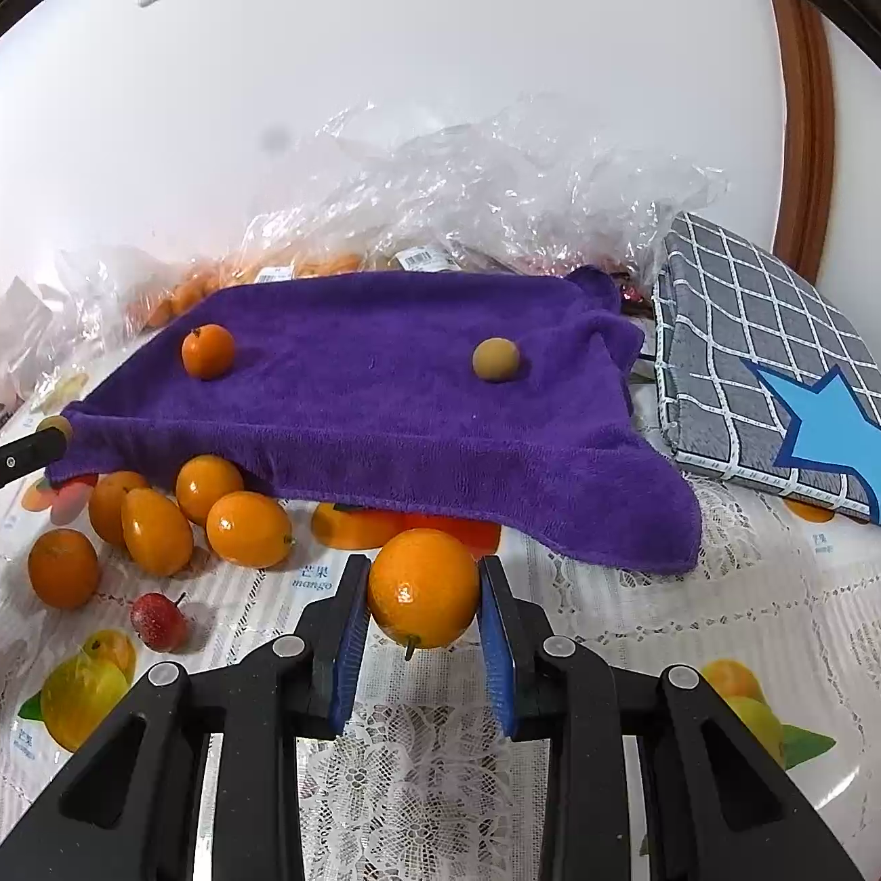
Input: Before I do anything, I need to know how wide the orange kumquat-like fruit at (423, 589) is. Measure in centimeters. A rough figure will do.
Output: 3
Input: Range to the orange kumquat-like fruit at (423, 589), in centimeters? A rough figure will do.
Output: 10
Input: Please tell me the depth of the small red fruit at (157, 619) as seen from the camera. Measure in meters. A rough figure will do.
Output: 0.13
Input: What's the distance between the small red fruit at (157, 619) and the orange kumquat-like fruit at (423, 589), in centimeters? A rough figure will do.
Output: 11
